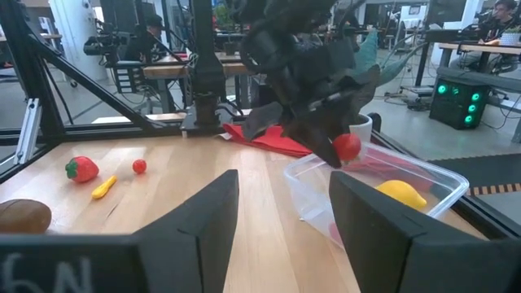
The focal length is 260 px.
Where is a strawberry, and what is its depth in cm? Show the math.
Location: (82, 169)
Edge pixels: (70, 160), (89, 179)
Size in the image = sqrt((89 - 70)^2 + (179 - 160)^2) = 27 px
Actual size: about 4.3 cm
Depth = focal length * actual size / size in the image = 260 * 4.3 / 27 = 41.4 cm
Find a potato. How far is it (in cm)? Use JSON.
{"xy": [26, 216], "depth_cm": 32.1}
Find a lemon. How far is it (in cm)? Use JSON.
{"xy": [396, 188], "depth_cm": 34.7}
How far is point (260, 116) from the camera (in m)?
0.288
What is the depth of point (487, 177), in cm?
193.4
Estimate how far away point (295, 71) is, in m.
0.309
